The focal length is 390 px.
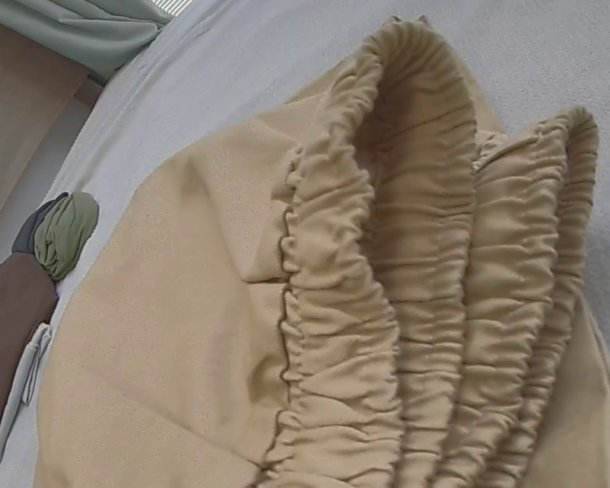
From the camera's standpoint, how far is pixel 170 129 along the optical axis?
38.3 cm

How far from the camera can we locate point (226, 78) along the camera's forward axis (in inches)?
13.86

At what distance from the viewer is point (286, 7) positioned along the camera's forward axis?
36.1 cm

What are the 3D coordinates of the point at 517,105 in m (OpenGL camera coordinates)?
(0.070, 0.049, -0.129)

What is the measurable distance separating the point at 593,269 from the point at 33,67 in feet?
4.907

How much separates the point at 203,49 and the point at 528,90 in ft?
1.534

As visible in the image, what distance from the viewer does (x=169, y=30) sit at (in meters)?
0.997

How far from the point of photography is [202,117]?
0.331 metres

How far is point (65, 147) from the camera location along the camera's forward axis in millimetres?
1109

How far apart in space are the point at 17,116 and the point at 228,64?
3.346 ft

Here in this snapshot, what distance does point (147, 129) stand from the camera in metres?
0.458

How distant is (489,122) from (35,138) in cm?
126.5

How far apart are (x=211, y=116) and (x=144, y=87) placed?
377 mm

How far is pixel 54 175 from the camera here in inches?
41.19

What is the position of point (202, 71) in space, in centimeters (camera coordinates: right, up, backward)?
(-10.6, 19.6, -43.5)

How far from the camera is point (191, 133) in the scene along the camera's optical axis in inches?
12.94

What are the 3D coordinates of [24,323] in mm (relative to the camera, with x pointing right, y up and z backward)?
(-315, -73, -372)

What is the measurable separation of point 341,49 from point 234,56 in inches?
7.18
